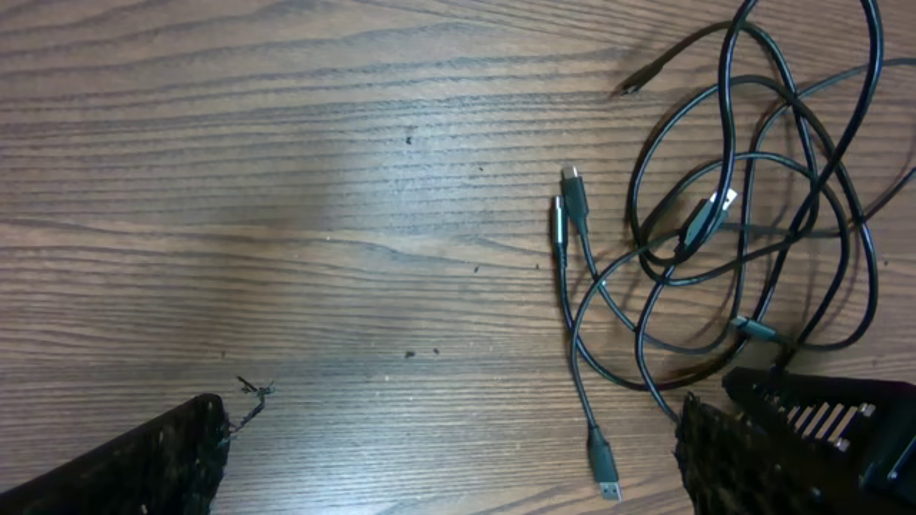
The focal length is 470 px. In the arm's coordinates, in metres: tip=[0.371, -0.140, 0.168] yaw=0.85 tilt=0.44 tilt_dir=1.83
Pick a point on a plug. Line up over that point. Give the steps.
Plug: at (603, 464)
Where the gripper would land: (377, 289)
Error right in the picture: about 0.146 m
Error up in the picture: about -0.121 m
Picture right, in the arm's axes = (cos(yaw), sin(yaw)) = (cos(0.85), sin(0.85)) = (0.660, 0.751)
Picture up, in the arm's axes = (-sin(yaw), cos(yaw)) = (-0.751, 0.660)
Move = error right * picture right + error up * picture up = 0.146 * (0.660, 0.751) + (-0.121) * (-0.751, 0.660) = (0.187, 0.030) m
New position = tip + move = (0.371, -0.140) + (0.187, 0.030) = (0.558, -0.110) m
Distance to move = sqrt(0.187^2 + 0.030^2) = 0.189 m
Lined up to begin with (within 0.02 m)? 0.189 >= 0.02, so no
